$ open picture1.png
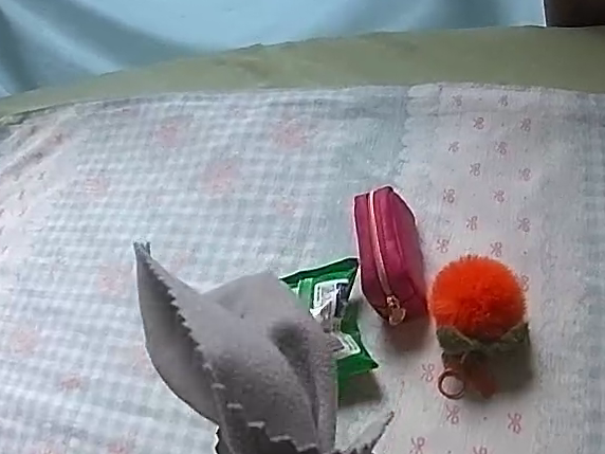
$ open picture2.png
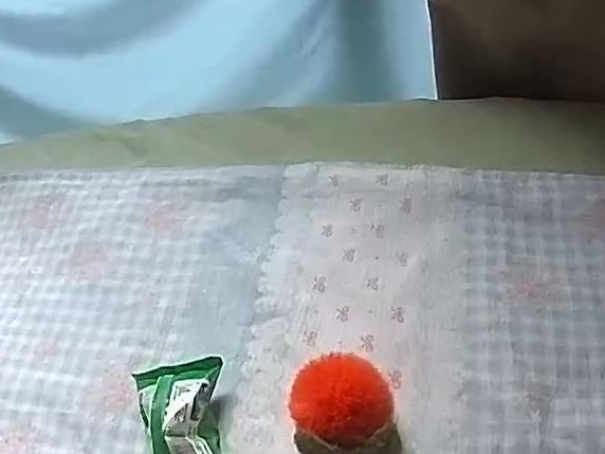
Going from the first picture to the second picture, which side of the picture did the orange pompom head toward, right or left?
Left
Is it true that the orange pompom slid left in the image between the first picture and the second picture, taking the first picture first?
Yes
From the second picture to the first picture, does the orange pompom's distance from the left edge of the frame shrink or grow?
Grow
